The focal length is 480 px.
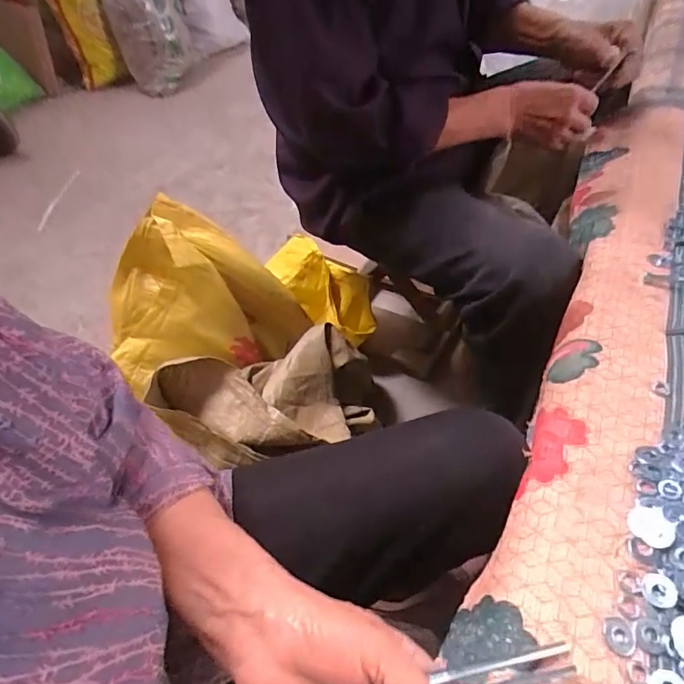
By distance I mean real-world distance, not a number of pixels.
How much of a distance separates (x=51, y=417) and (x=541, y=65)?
94.9 cm

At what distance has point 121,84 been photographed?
209.6cm

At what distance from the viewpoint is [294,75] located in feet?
2.178

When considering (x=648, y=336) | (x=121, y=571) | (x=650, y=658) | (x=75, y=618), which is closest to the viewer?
(x=75, y=618)

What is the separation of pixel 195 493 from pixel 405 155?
537 millimetres

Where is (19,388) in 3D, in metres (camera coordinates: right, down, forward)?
(-0.146, 0.021, 0.219)

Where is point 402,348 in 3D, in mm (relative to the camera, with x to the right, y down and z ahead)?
(131, 14, 1057)

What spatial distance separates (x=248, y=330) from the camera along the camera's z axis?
32.71 inches

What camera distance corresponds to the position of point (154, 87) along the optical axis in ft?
6.714

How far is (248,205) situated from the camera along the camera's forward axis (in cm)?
155.4

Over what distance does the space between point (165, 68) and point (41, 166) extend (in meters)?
0.639

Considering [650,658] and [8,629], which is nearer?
[8,629]

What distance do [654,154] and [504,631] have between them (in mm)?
623

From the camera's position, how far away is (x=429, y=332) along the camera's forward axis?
1068 millimetres

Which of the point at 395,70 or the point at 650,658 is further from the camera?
the point at 395,70

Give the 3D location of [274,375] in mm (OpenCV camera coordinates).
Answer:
(-111, 54, 797)

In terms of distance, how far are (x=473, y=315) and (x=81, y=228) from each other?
5.344 ft

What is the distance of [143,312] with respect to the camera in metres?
0.836

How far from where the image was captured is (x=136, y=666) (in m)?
0.245

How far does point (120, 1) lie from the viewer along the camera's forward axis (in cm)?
184.1

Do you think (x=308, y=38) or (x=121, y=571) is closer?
(x=121, y=571)

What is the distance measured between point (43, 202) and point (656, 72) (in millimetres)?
1845

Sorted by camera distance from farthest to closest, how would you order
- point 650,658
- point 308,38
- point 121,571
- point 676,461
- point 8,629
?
point 308,38 → point 676,461 → point 650,658 → point 121,571 → point 8,629
